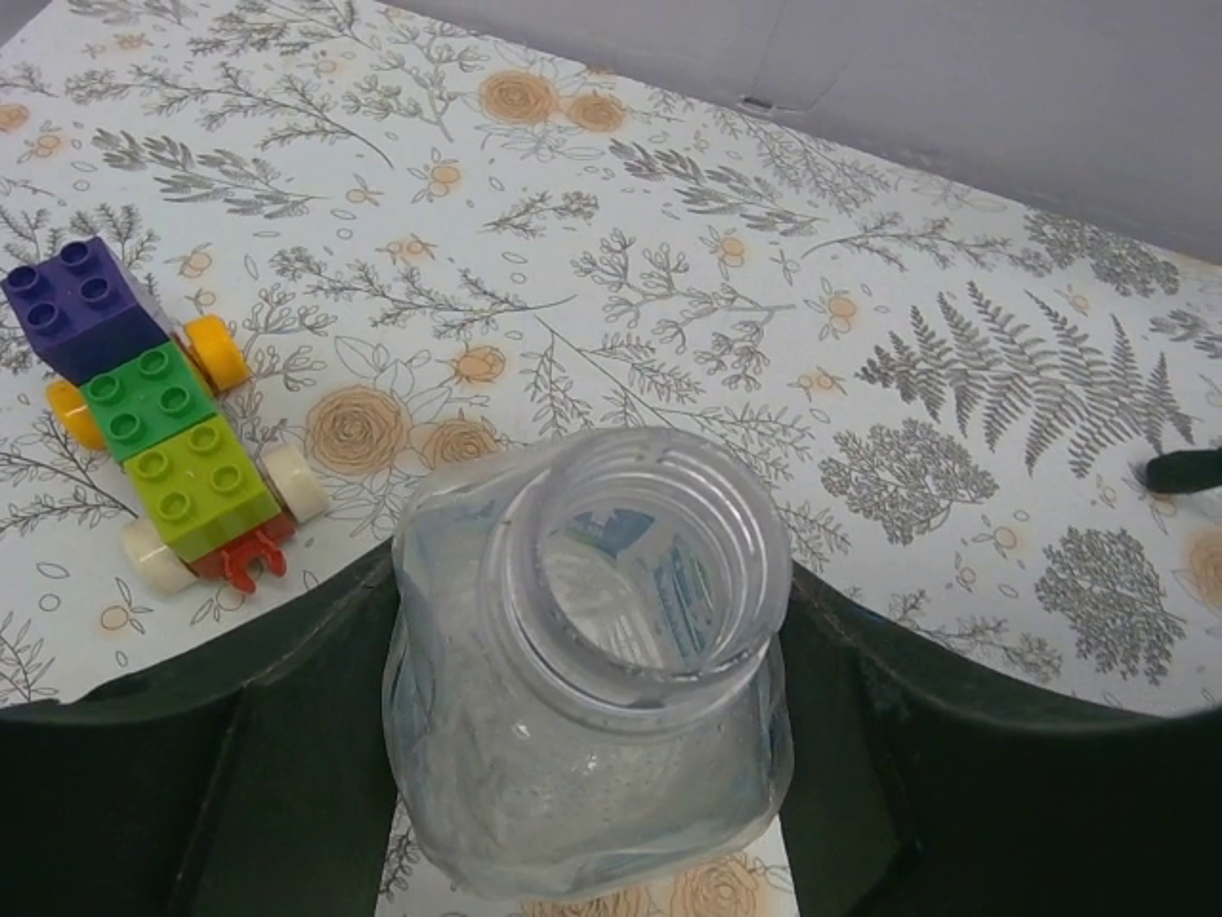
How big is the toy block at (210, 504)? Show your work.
Actual size: about 3.6 cm
Edges: (173, 438), (231, 541)
Size in the image = sqrt((231 - 173)^2 + (541 - 438)^2) = 118 px
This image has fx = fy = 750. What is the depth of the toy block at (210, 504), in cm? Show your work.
Distance from the camera = focal length * actual size / size in the image = 750 * 3.6 / 118 = 22.9 cm
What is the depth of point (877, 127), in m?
0.390
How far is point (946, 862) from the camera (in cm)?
6.6
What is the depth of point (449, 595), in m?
0.118
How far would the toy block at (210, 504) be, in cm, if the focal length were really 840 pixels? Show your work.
Distance from the camera = focal length * actual size / size in the image = 840 * 3.6 / 118 = 25.6 cm
